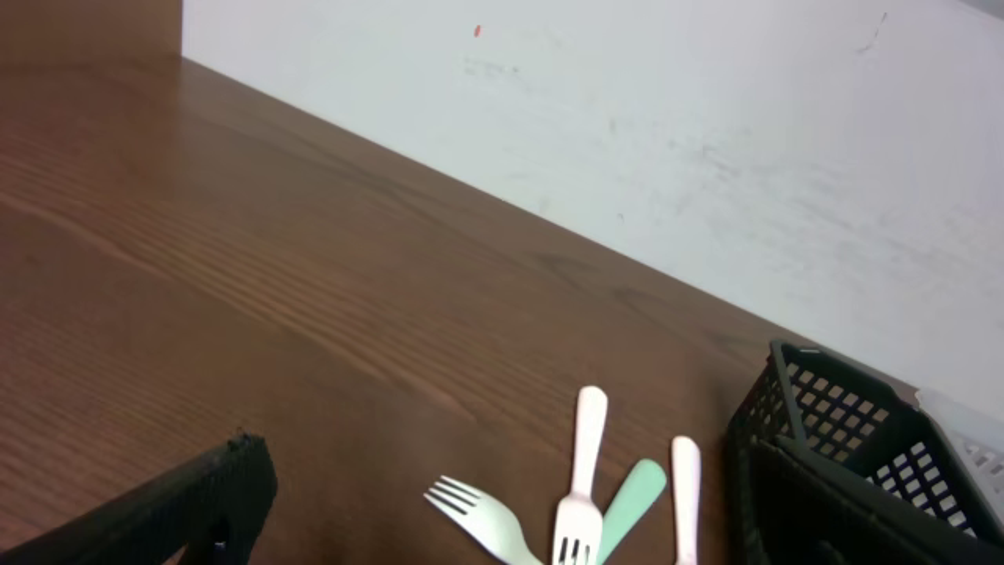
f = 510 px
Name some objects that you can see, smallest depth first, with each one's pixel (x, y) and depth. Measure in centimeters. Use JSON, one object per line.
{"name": "white plastic fork", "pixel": [488, 521], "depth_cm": 27.6}
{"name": "white plastic fork", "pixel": [578, 534], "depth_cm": 29.1}
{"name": "green plastic utensil", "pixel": [645, 482], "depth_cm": 34.1}
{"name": "pink utensil handle", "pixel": [686, 468], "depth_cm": 36.8}
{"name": "black mesh basket", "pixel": [843, 416], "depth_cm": 37.5}
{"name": "pink utensil handle", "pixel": [592, 402], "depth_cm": 38.8}

